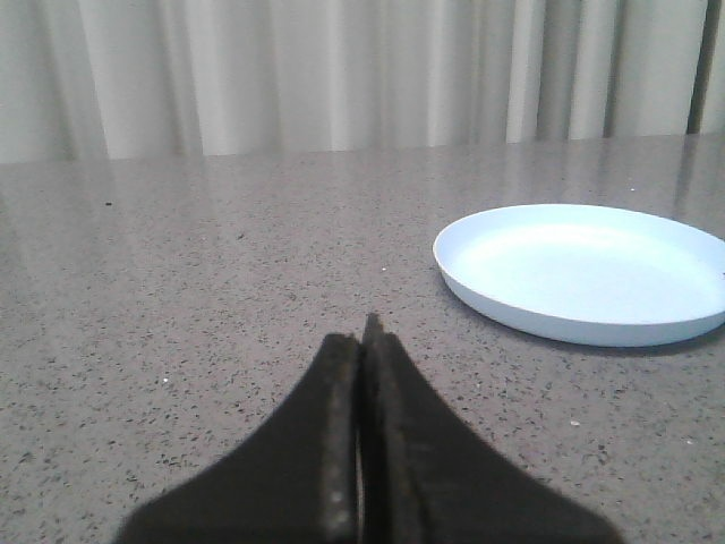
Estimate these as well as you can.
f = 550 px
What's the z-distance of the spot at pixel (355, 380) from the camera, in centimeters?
10.1cm

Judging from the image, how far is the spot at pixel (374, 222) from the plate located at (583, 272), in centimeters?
17.7cm

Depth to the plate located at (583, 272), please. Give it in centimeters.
37.1cm

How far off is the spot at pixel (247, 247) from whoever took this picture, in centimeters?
43.5cm

